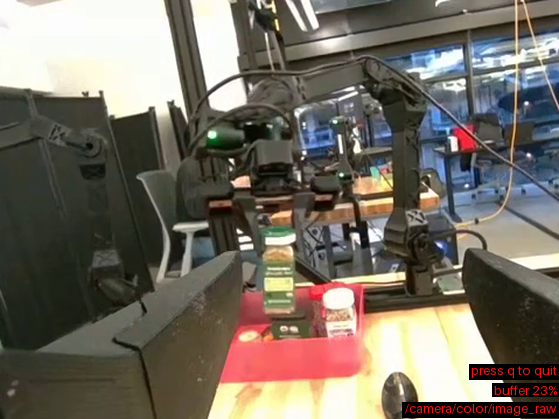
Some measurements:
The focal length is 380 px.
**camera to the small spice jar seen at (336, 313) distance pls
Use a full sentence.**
By my estimate, the small spice jar seen at (336, 313) is 21.5 inches from the camera.

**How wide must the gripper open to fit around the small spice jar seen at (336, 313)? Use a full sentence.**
The true width of the small spice jar seen at (336, 313) is 1.7 inches.

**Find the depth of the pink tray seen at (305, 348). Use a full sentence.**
The pink tray seen at (305, 348) is at a depth of 21.0 inches.

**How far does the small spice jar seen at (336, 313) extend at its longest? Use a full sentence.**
Measured end to end, the small spice jar seen at (336, 313) is approximately 2.7 inches.

